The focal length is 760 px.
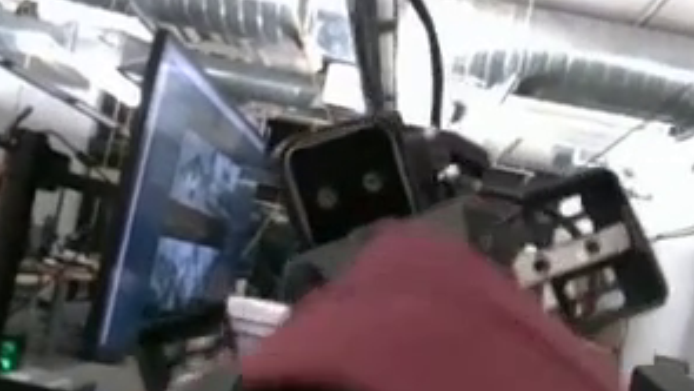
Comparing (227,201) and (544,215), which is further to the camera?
(227,201)

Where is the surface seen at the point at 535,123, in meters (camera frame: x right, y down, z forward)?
(1.249, -0.469, 5.095)

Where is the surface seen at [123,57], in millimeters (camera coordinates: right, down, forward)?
(-1501, -915, 5237)

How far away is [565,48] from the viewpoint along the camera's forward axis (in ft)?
13.526

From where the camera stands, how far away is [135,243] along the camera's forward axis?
0.999m

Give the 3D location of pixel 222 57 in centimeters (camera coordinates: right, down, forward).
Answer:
(-82.4, -90.1, 515.4)

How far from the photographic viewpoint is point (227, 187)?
1396 millimetres

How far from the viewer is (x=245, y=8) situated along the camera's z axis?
179.23 inches

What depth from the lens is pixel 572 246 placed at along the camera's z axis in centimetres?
27.5

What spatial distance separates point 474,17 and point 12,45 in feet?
10.229

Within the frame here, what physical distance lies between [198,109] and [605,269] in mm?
954

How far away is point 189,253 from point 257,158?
0.419 metres

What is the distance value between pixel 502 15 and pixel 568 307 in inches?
159.93

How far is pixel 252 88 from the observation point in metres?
5.194

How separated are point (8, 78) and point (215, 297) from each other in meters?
4.560

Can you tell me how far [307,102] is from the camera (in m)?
5.194

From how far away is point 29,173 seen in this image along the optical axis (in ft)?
3.723

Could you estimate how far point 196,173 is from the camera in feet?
3.928

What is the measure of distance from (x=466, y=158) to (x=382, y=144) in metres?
0.084
